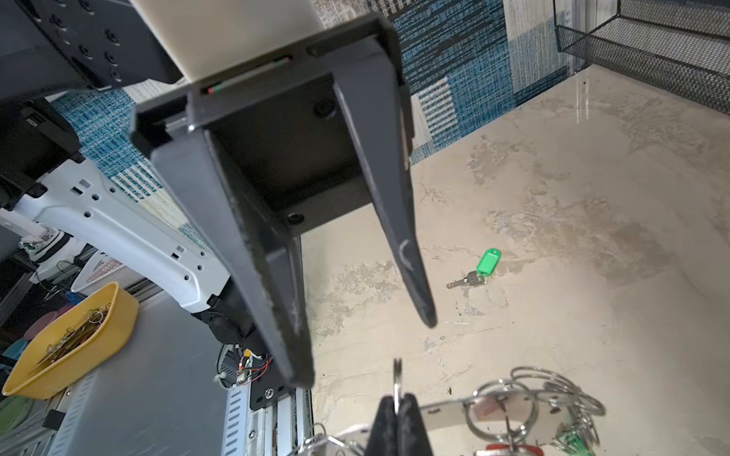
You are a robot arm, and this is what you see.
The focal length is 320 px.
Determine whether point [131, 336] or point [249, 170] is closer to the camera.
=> point [249, 170]
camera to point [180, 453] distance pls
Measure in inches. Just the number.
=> 19.3
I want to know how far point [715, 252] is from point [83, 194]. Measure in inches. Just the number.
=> 26.6
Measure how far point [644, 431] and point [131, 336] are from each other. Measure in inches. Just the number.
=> 35.1
